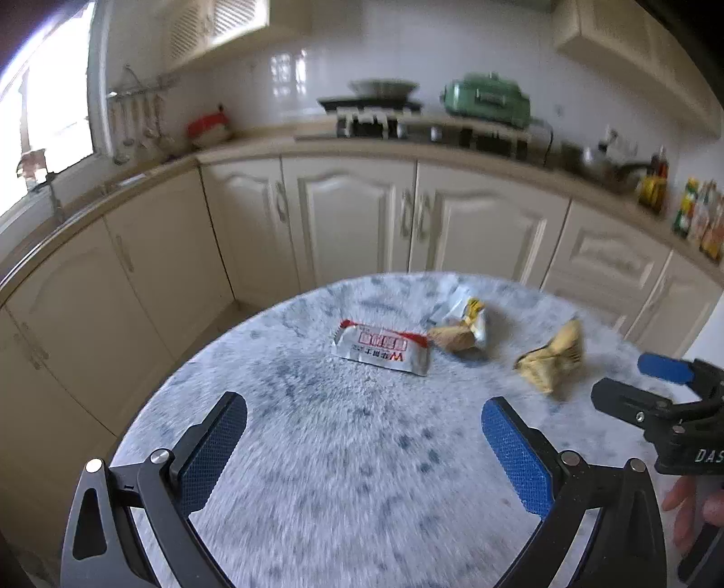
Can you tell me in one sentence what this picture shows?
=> It shows a kitchen with a marbled table holding a few small items, seen from behind black gripper fingers with blue pads.
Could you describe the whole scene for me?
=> A grey-white marbled table with a few small packets and other items on it stands in a kitchen with cream cabinets. Behind it, a counter holds a stove, a green appliance and some bottles, with a bright window on the left. Black gripper fingers with blue pads reach in from the bottom, and another gripper and part of a hand are visible at the right.
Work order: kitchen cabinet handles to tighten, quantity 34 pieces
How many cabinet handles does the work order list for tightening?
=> 34 pieces
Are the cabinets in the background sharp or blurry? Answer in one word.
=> Blurry
What's the distance to the round grey-white marbled table at (343, 488) from the camera position? I need it in centimeters.
=> 16.0 centimetres
